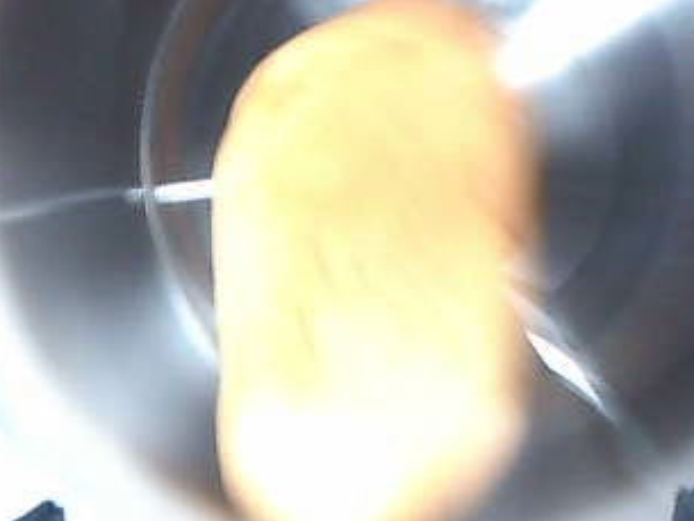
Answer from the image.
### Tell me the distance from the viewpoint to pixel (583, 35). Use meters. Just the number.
0.267

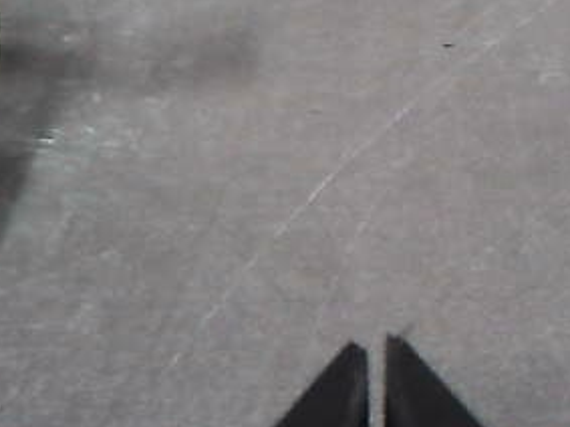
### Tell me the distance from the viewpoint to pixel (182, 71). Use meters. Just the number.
0.428

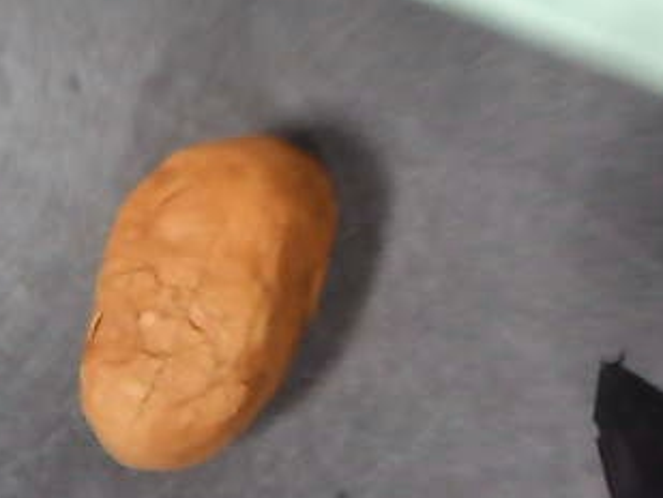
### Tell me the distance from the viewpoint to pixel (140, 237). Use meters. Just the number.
0.241

